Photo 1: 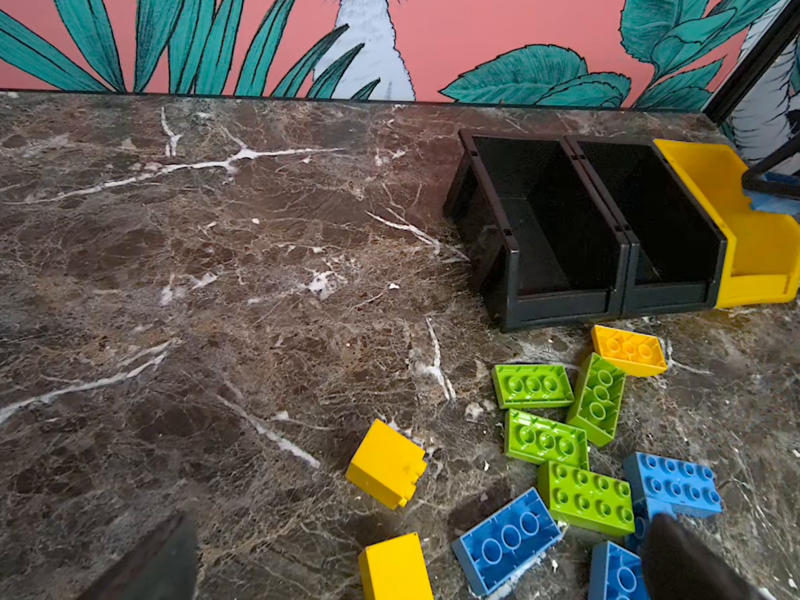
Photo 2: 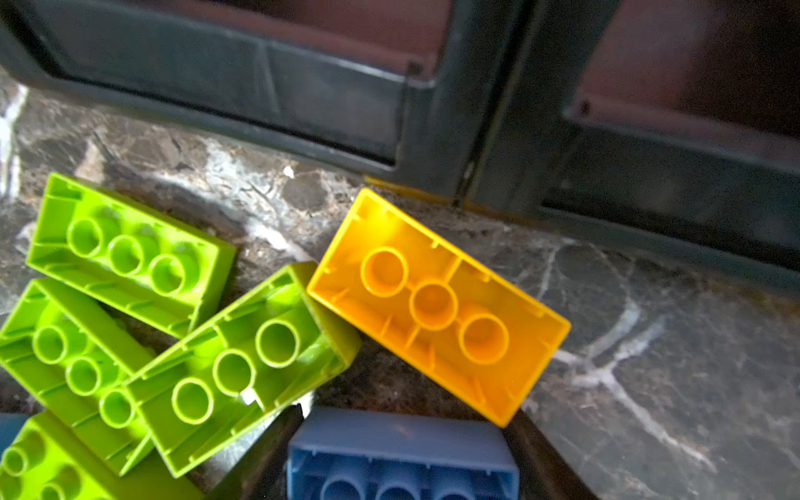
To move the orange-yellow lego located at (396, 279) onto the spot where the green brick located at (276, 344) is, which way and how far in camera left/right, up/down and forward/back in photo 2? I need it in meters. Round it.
0.04 m to the left, 0.02 m down, 0.00 m forward.
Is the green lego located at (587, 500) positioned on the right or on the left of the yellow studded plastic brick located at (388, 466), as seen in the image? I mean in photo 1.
Right.
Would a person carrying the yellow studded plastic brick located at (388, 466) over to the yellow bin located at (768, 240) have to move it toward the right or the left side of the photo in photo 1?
Right.
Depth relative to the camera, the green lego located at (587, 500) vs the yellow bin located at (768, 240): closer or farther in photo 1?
Closer.
